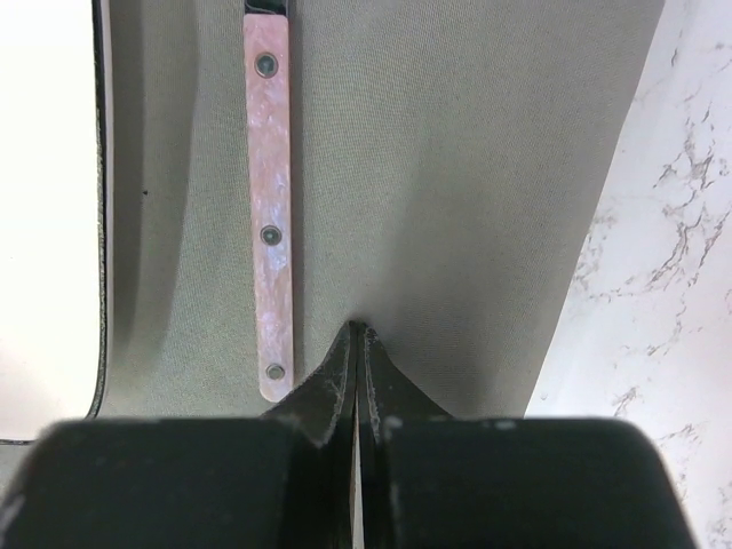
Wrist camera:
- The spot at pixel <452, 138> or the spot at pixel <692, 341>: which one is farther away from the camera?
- Between the spot at pixel <452, 138> and the spot at pixel <692, 341>, the one lying at greater depth is the spot at pixel <692, 341>.
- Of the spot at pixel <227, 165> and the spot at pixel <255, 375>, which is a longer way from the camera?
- Between the spot at pixel <227, 165> and the spot at pixel <255, 375>, the one lying at greater depth is the spot at pixel <255, 375>.
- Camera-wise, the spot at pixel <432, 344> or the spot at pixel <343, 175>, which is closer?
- Comparing the spot at pixel <432, 344> and the spot at pixel <343, 175>, the smaller distance from the camera belongs to the spot at pixel <343, 175>.
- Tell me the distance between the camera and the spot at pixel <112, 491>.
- From the lens, the spot at pixel <112, 491> is about 3.1 cm away.
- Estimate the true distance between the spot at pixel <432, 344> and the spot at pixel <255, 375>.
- Between the spot at pixel <432, 344> and the spot at pixel <255, 375>, the distance is 6.1 cm.
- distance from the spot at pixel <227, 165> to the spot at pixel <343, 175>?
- The distance separating the spot at pixel <227, 165> and the spot at pixel <343, 175> is roughly 3.4 cm.
